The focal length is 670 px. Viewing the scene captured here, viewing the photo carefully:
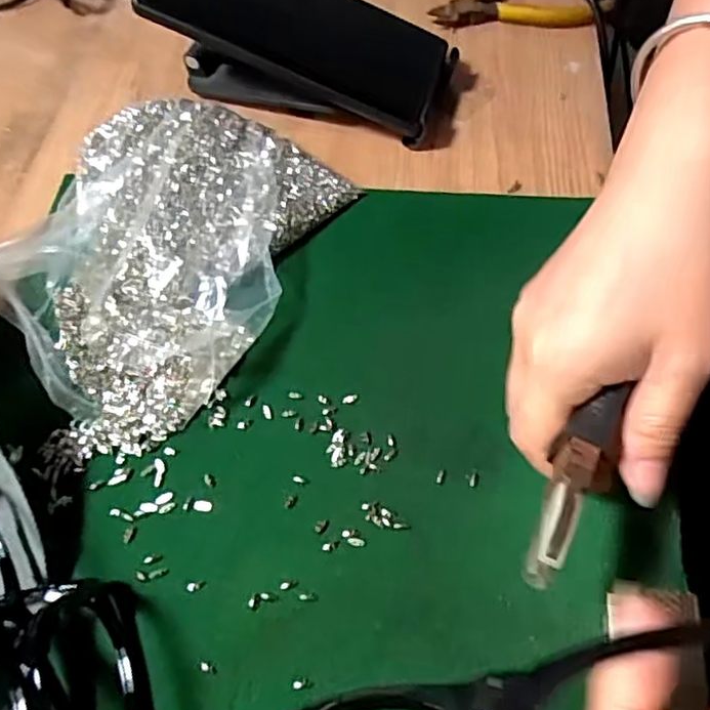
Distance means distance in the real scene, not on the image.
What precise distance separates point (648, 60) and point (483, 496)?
183mm

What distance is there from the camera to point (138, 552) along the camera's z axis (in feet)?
0.935

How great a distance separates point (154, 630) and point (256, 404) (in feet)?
0.319

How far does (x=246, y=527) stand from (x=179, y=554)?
28mm

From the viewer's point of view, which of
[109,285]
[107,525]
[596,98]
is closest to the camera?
[107,525]

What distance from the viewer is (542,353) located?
0.713 feet

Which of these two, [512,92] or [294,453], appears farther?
[512,92]

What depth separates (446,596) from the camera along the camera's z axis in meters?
0.269

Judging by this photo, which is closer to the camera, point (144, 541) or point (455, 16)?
point (144, 541)

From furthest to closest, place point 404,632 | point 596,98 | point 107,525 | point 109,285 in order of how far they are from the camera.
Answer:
point 596,98, point 109,285, point 107,525, point 404,632

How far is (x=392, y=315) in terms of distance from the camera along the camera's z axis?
32.7 cm

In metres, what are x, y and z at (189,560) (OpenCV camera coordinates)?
(-0.066, 0.082, 0.282)

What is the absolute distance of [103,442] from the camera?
1.010 ft

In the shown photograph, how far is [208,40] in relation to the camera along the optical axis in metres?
0.351

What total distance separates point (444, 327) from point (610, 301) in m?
0.121

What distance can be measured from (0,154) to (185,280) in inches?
6.65

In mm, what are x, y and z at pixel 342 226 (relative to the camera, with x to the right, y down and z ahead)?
(-6, -68, 352)

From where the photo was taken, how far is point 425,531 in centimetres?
28.1

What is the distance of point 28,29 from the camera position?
46.0 centimetres

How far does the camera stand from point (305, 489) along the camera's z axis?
0.957ft

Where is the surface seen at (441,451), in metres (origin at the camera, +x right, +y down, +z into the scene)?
(0.038, 0.041, 0.294)

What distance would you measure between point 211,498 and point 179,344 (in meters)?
0.073
